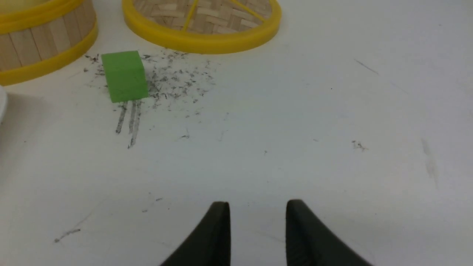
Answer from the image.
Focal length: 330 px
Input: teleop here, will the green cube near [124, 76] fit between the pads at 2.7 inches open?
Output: Yes.
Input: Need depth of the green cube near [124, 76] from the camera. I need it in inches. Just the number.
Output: 11.8
